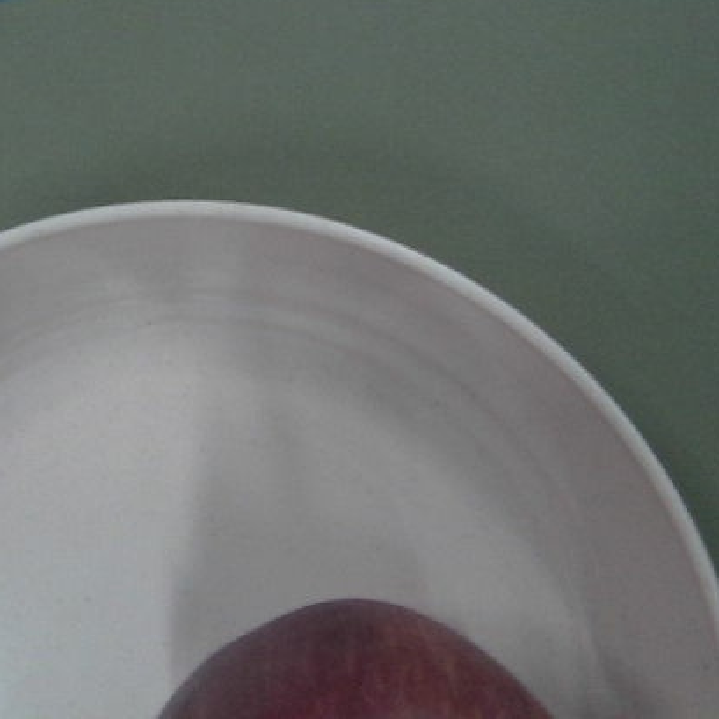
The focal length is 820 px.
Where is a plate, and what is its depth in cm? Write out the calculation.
Location: (127, 433)
Opposite edges: (231, 204), (231, 637)
Apparent span = 637 − 204 = 433 px
Physical span ≈ 8.8 cm
Distance from the camera = focal length × physical span / apparent span = 820 × 8.8 / 433 = 16.7 cm
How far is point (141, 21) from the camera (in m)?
0.18
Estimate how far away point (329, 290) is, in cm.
16.0
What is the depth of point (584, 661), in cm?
15.7
